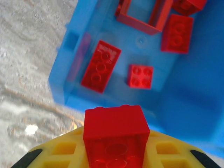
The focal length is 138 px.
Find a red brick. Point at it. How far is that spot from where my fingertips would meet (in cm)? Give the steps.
Where the fingertips would meet: pixel (115, 135), depth ≈ 9.3 cm
Red brick: pixel (115, 127), depth ≈ 6.6 cm
Ahead = object depth − fingertip depth = 6.6 − 9.3 = -2.7 cm
Right of the fingertips ≈ -0.1 cm
Down from the fingertips ≈ -1.4 cm
Total distance = √(ahead² + right² + down²) = √((-2.7)² + (-0.1)² + (-1.4)²) = 3.0 cm
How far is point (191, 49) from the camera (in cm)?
19.2
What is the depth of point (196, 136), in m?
0.139
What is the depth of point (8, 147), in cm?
20.8
